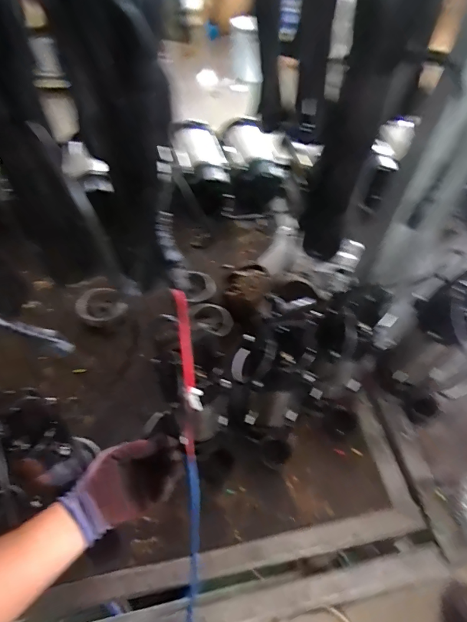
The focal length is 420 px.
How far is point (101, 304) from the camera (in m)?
0.880
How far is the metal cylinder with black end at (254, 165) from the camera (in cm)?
115.3
